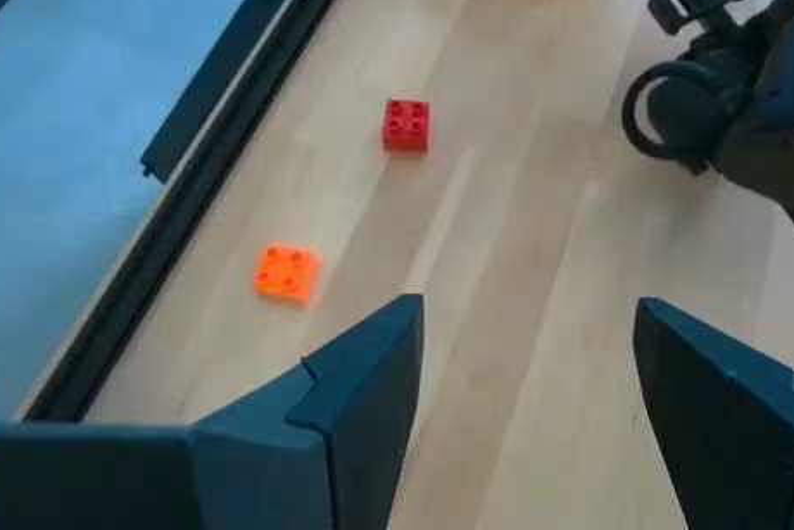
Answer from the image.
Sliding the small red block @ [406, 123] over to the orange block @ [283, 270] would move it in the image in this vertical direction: down.
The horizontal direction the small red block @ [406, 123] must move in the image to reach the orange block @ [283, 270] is left.
